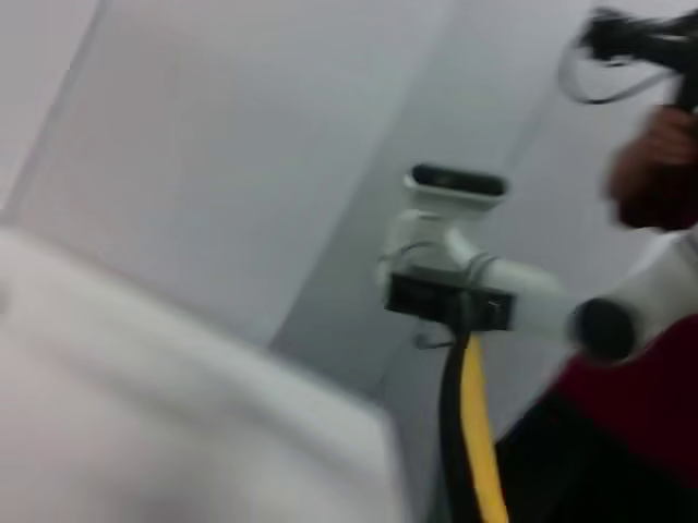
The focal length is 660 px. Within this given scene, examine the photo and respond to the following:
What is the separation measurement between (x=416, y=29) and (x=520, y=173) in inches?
26.25

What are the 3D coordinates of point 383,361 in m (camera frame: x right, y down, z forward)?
(0.098, 0.228, 1.564)

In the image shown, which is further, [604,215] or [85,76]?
[604,215]

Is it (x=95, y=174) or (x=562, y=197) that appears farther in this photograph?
(x=562, y=197)

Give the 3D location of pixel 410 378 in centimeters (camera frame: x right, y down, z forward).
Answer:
(16.4, 27.2, 158.3)

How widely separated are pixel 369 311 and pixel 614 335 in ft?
2.99

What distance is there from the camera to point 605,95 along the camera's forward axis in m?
1.43

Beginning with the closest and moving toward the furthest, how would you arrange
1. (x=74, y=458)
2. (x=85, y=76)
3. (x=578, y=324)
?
(x=74, y=458), (x=578, y=324), (x=85, y=76)

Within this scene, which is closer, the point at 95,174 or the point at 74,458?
the point at 74,458

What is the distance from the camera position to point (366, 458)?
2.535ft

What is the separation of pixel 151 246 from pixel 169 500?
0.48 m

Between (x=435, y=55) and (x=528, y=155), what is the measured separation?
29.7cm

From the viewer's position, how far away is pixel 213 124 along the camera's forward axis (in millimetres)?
891

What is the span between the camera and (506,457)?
1062 mm

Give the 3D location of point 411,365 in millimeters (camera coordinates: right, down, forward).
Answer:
(166, 240, 1575)

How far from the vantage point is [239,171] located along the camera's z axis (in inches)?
35.75

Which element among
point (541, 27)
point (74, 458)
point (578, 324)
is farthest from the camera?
point (541, 27)

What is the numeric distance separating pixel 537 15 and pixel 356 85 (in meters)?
0.69

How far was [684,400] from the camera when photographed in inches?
37.72

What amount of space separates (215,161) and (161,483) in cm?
48.5

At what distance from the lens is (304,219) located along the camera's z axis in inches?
36.59

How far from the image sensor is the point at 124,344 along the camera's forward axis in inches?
27.93

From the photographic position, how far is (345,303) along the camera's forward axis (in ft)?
4.97
